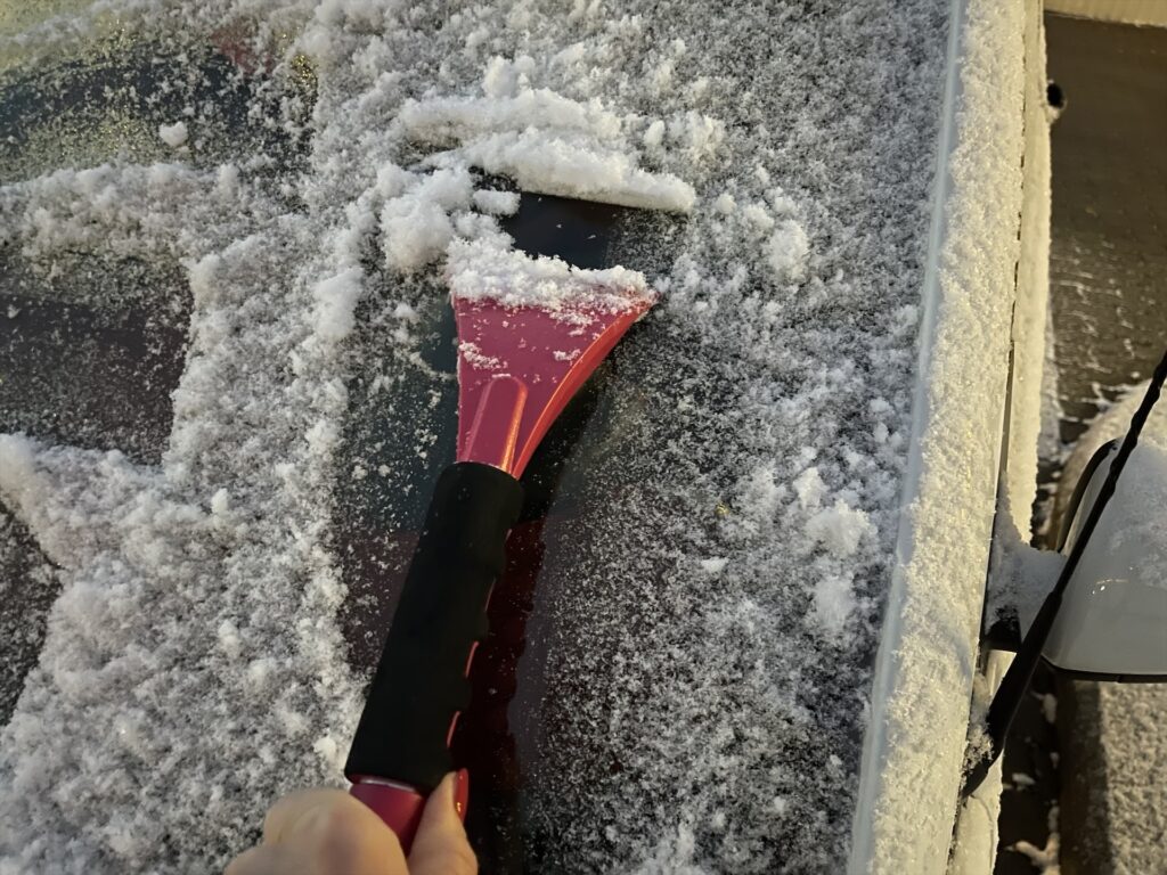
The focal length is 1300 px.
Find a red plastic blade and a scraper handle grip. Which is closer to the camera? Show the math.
Red plastic blade: pixel (524, 373), depth ≈ 55.0 cm
Scraper handle grip: pixel (432, 640), depth ≈ 48.6 cm
Comparison: 48.6 < 55.0
Closer to the camera: scraper handle grip
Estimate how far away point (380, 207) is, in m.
0.60
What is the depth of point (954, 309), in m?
0.55
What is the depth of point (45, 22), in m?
0.66
